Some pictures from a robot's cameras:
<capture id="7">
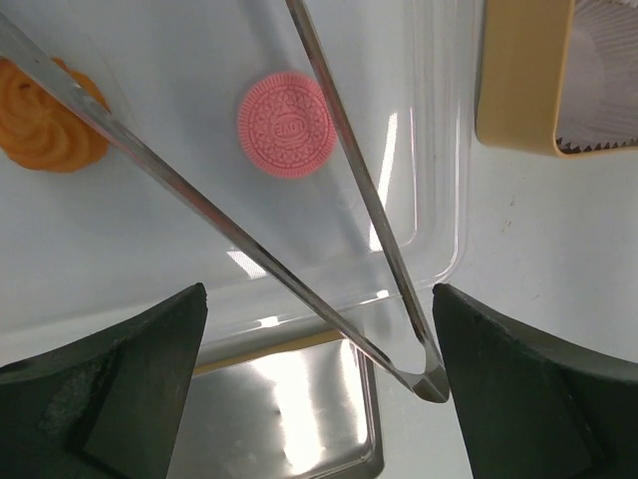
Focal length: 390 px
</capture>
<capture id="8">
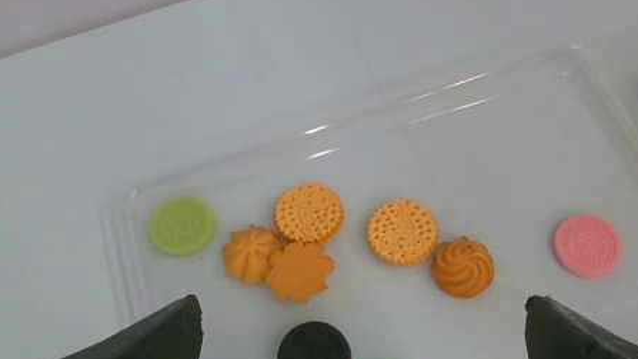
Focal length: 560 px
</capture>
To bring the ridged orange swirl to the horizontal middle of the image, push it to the left.
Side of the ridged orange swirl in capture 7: left.
